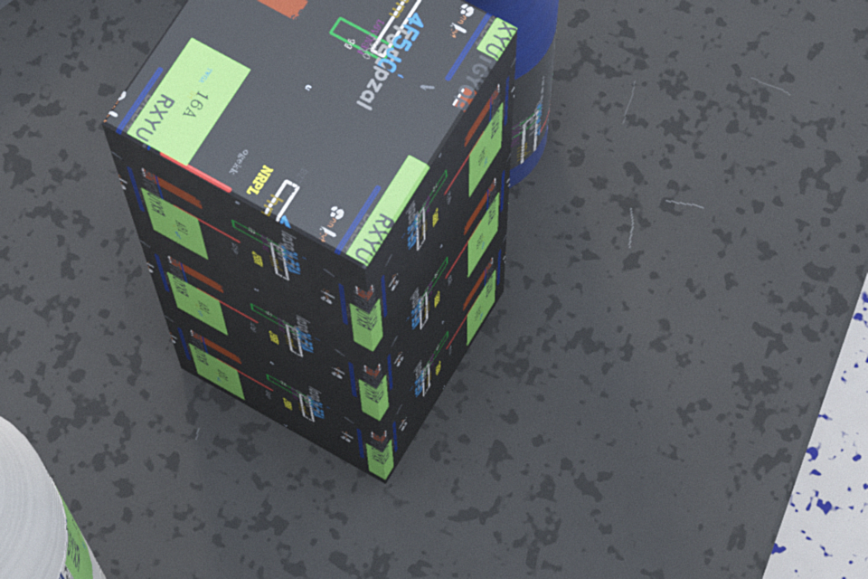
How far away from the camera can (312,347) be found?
0.670 m

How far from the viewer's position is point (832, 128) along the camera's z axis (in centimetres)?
79.8

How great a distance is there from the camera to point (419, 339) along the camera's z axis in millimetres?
691

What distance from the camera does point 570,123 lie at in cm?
79.9

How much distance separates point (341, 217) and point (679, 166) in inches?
8.96

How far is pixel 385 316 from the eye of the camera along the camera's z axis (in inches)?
24.96

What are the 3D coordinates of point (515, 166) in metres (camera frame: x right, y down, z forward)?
(0.025, -0.037, 0.778)

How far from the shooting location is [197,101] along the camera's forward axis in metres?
0.599

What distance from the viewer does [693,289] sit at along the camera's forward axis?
0.780 meters

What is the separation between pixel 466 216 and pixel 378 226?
3.12 inches

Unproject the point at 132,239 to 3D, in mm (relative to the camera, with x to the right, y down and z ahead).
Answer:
(-93, -15, 787)

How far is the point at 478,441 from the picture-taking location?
0.764 metres

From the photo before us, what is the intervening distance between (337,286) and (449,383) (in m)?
0.166

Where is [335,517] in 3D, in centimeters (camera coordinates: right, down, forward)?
(-2.9, 6.7, 75.6)

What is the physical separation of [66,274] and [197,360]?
2.33 inches

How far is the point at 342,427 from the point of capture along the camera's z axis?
0.727 m

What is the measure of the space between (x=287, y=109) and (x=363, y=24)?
28mm

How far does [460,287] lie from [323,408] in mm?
53
